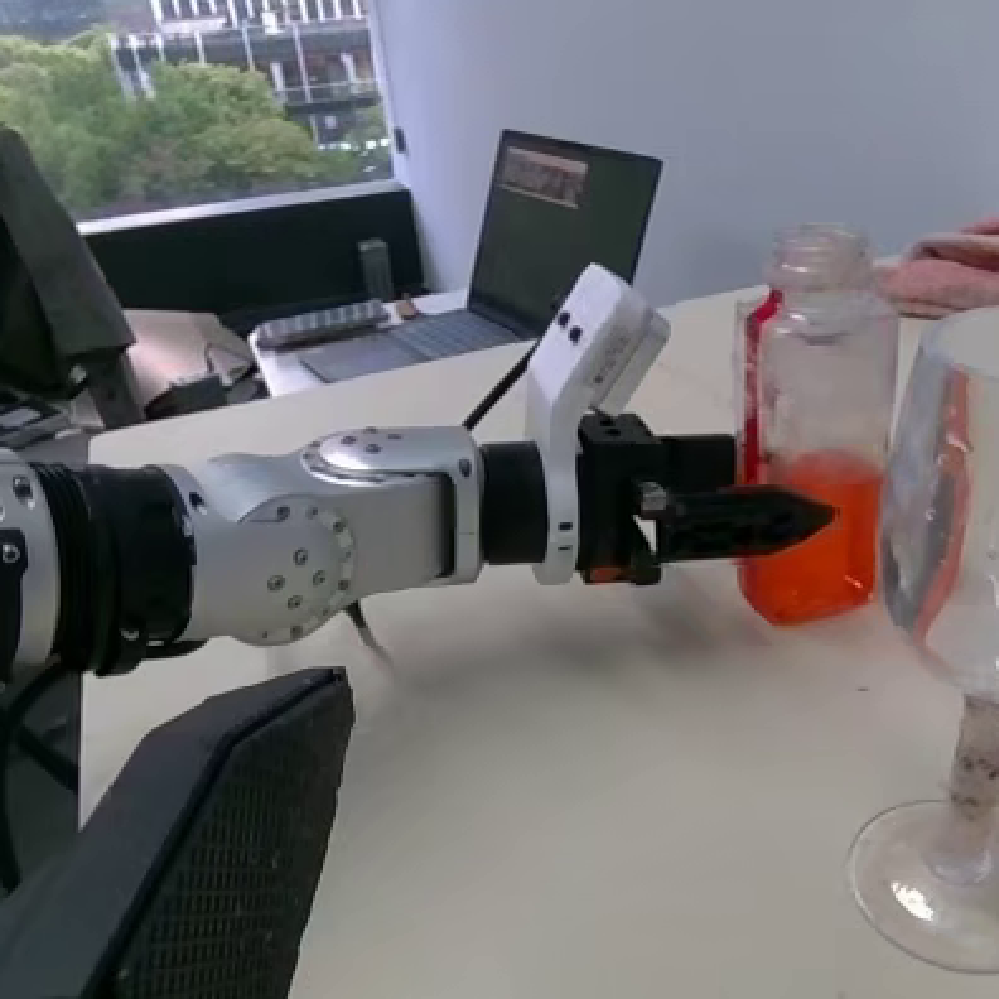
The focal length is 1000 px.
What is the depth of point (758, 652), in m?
0.40
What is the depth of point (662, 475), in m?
0.39
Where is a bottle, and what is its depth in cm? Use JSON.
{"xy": [816, 346], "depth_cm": 36.0}
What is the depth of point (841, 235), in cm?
35.3
